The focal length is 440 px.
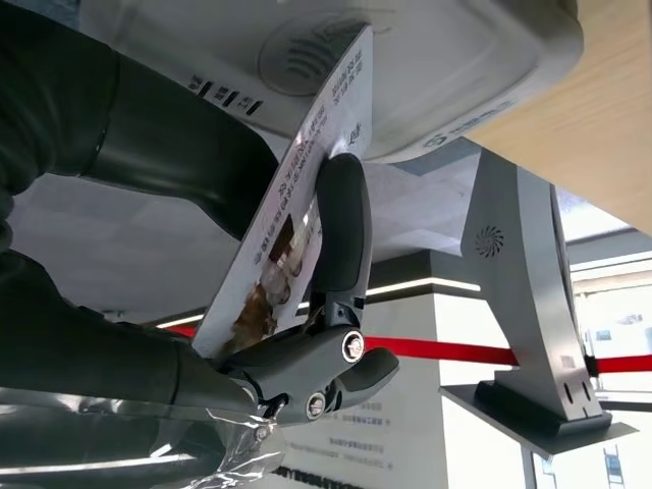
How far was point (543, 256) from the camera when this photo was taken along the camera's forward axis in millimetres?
1304

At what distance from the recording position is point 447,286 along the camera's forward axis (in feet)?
11.558

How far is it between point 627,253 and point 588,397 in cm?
262.6

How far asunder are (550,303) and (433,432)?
7.341 ft

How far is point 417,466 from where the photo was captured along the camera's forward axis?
3164mm

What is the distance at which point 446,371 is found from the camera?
3305 mm

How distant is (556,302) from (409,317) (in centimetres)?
229.0

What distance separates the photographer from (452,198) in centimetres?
245.5

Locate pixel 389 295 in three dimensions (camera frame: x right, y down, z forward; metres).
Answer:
(0.537, 0.437, 3.719)

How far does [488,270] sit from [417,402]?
2.300m

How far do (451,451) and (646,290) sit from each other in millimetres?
2089

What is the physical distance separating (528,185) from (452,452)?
95.76 inches

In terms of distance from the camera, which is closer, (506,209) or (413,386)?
(506,209)

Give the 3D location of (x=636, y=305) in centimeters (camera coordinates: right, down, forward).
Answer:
(254.8, 50.0, 361.1)

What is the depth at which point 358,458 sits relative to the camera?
3.573 meters

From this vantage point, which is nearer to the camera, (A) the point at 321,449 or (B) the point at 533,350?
(B) the point at 533,350

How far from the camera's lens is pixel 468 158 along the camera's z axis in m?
1.957

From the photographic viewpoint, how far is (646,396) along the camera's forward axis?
3362mm

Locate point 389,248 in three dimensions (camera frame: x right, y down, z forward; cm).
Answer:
(49.8, 3.0, 345.8)

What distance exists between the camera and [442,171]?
2.100 meters

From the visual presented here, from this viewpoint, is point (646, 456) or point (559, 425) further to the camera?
point (646, 456)
